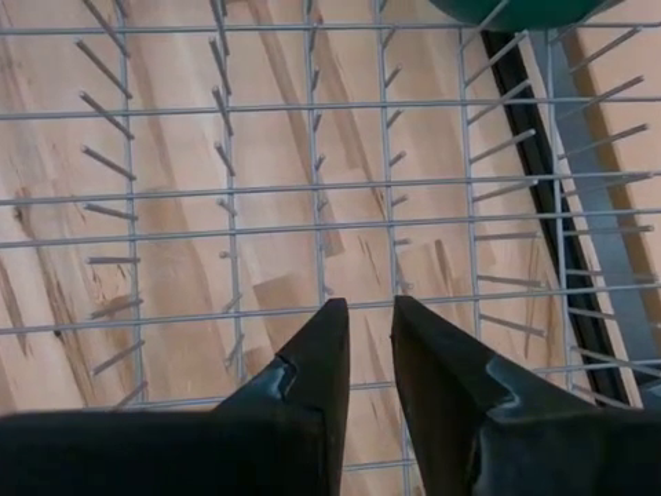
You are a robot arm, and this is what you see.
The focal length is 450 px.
Please identify which of point (464, 350) and point (390, 219) is nearest the camera.
From the camera's viewpoint, the closer of point (464, 350) and point (390, 219) is point (464, 350).

Who's farther from the camera here, point (562, 263) or point (329, 320)?
Measured from the camera, the farther of point (562, 263) and point (329, 320) is point (562, 263).

Work out how far point (365, 364) is from the camera's viewpoint. Measure in centimeters. Round it.
The z-distance from the camera to point (365, 364) is 41 centimetres.

Between point (134, 117) and point (70, 80), how far is it? Measure in centimeters. Round it.
The distance from point (70, 80) to point (134, 117) is 6 centimetres.

camera to point (134, 117) distance pls
Measure in centimeters. Round it.
Looking through the camera, point (134, 117) is about 39 centimetres away.

Point (70, 80): less than 21 centimetres from camera? Yes or no?
no

